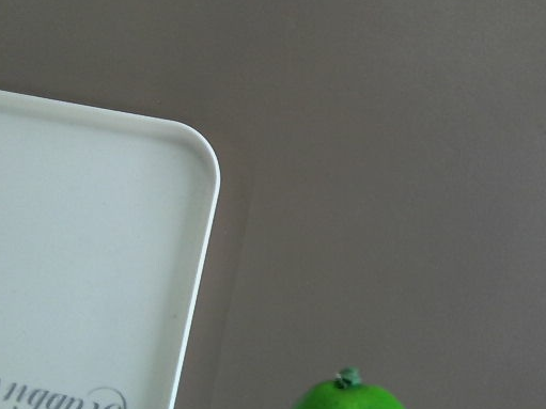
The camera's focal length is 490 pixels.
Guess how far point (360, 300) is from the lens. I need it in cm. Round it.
28 cm
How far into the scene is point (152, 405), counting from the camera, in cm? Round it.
29 cm
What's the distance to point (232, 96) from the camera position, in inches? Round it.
12 in
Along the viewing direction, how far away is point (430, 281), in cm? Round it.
28 cm
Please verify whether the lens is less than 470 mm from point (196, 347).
yes
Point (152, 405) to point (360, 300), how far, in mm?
134 mm
